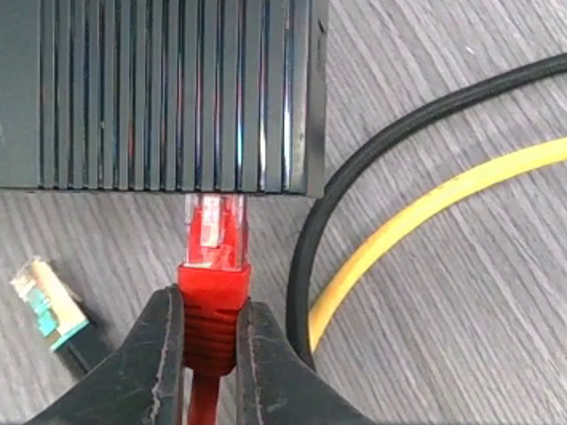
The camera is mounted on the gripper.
<question>Quick one: depth of the surface at (438,128)?</question>
<answer>8.7 in</answer>
<question>Quick one: depth of the surface at (428,384)?</question>
<answer>7.7 in</answer>
<question>Quick one: depth of the surface at (366,238)?</question>
<answer>8.1 in</answer>
<question>Quick one: depth of the surface at (261,120)?</question>
<answer>4.7 in</answer>
<question>Quick one: depth of the surface at (126,72)?</question>
<answer>4.7 in</answer>
<question>Quick one: depth of the surface at (384,154)?</question>
<answer>8.4 in</answer>
